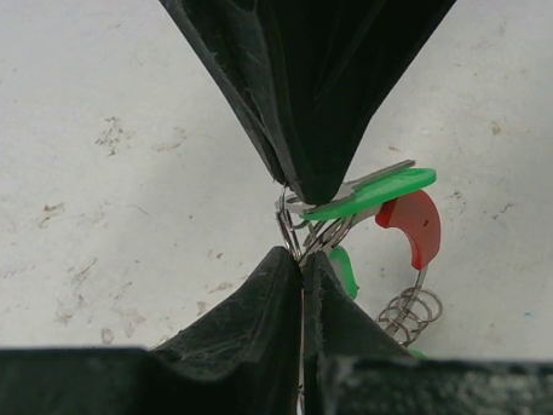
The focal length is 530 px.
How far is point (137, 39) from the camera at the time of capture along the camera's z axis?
0.443 m

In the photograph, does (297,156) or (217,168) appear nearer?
(297,156)

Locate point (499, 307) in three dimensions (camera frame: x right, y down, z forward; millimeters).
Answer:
(116, 52, 263)

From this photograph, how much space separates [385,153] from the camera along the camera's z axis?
12.95 inches

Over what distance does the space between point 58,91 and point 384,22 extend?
0.364m

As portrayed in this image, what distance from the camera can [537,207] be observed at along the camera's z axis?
0.288 meters

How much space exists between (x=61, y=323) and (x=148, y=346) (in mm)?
59

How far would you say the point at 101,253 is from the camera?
1.099ft

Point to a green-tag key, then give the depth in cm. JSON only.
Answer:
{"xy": [372, 194], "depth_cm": 16.2}

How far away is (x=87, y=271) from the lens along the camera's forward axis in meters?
0.330

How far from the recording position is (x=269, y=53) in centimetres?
10.0

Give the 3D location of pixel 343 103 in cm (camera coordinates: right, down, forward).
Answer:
(1.7, -2.7, 13.3)

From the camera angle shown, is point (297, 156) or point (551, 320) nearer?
point (297, 156)

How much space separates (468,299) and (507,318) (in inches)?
0.83

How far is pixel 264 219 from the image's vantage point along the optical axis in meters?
0.322

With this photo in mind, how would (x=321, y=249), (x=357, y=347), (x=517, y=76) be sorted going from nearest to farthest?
(x=357, y=347), (x=321, y=249), (x=517, y=76)

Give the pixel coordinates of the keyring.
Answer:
(412, 228)

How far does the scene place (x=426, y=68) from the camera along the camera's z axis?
360 mm

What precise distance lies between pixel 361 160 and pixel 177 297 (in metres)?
0.139

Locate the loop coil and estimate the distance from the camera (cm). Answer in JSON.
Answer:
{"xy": [404, 315], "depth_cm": 27.2}
